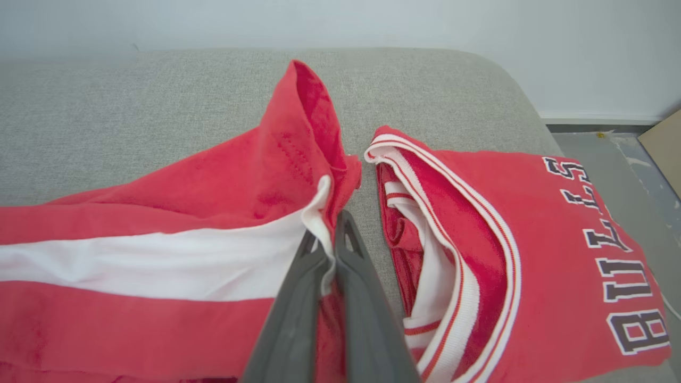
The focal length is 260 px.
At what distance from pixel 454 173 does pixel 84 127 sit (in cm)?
28.8

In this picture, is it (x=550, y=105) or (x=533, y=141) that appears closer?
(x=533, y=141)

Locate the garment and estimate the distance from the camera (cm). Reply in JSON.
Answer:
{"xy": [159, 233], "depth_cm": 14.3}

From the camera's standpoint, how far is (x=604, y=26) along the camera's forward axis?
450mm

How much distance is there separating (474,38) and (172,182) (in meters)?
0.540

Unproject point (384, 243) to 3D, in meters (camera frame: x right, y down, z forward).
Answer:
(0.031, 0.022, 0.178)

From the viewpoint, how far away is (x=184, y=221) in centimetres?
14.8

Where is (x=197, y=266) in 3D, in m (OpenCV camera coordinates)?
(-0.076, 0.030, 0.137)

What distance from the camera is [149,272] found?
136mm

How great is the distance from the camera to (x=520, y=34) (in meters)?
0.455

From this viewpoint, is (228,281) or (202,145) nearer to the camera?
(228,281)

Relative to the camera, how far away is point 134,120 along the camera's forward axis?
0.207 meters

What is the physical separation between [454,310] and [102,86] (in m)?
0.334

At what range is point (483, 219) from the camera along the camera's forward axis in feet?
0.527

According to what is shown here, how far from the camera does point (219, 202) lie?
163 millimetres

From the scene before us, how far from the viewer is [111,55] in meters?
0.253

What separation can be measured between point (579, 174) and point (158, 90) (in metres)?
0.379

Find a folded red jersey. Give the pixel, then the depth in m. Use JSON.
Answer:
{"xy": [531, 239], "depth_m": 0.159}

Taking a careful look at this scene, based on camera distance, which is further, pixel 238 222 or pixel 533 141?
pixel 533 141
